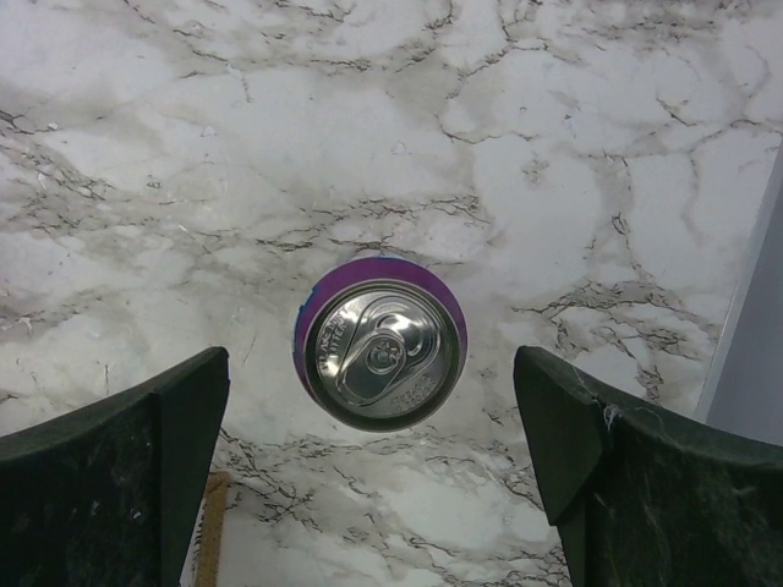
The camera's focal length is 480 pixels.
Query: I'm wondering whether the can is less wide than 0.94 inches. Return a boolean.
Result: False
